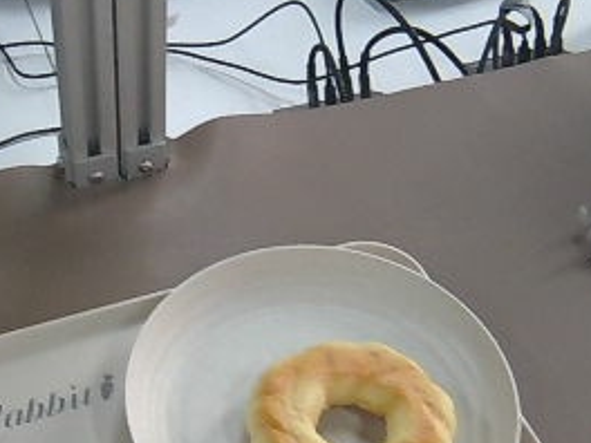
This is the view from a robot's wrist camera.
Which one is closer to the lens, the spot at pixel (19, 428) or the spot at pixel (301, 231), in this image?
The spot at pixel (19, 428) is nearer.
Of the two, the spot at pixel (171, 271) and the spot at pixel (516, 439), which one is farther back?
My answer is the spot at pixel (171, 271).
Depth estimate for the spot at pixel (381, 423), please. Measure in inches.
21.0 inches, roughly.
